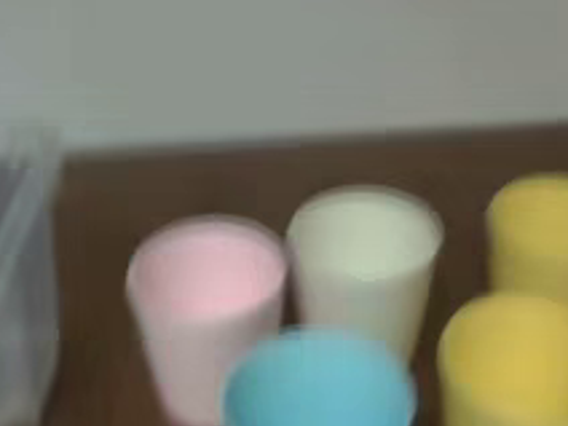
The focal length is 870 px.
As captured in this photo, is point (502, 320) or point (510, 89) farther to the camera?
point (510, 89)

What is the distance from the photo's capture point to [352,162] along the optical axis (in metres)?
0.679

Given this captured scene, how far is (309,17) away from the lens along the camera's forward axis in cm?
64.3

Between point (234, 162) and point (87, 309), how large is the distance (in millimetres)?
192

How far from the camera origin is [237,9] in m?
0.634

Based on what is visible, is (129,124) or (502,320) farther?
(129,124)

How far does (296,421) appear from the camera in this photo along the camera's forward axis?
405mm

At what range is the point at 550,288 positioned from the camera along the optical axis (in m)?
0.451

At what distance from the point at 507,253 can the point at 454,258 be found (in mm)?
109

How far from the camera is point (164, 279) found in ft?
1.470

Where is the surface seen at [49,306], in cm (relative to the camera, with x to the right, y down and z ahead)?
(-12.7, 5.0, 47.9)

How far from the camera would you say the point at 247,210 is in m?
0.628

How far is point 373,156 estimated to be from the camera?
2.250 feet

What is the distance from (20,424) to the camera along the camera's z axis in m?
0.453

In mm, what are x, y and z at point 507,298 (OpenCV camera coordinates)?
(103, 39, 405)

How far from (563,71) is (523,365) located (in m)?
0.354

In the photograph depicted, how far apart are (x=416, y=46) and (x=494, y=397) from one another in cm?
32.6

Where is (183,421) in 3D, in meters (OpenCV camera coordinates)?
(-0.050, 0.104, 0.451)

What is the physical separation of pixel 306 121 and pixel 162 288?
0.926ft

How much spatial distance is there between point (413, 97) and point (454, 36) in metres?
0.059
